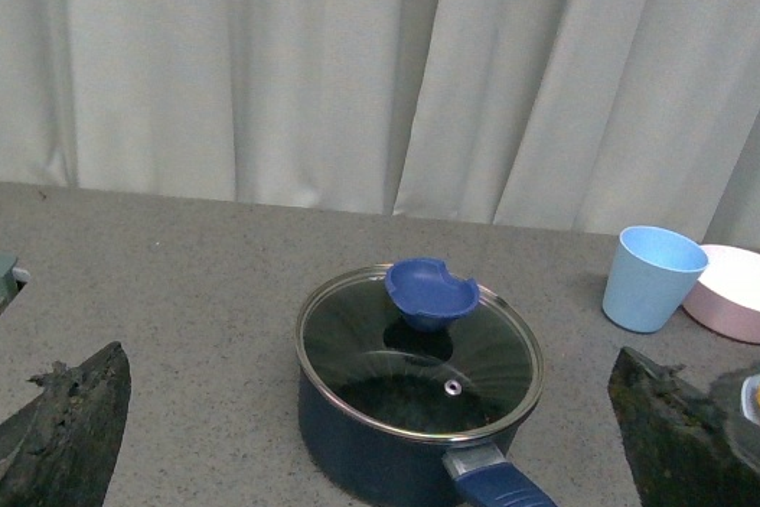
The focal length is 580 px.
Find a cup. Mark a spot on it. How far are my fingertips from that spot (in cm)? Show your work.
Where the fingertips would meet: at (370, 363), depth ≈ 10.2 cm
Cup: at (656, 265), depth ≈ 51.4 cm
Forward = object depth - fingertip depth = 51.4 - 10.2 = 41.2 cm
Right of the fingertips ≈ 29.9 cm
Down from the fingertips ≈ -1.3 cm
Distance = √(forward² + right² + down²) = √(41.2² + 29.9² + (-1.3)²) = 50.9 cm
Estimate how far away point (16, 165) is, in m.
0.728
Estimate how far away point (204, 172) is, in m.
0.712
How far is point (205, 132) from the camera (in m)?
0.680
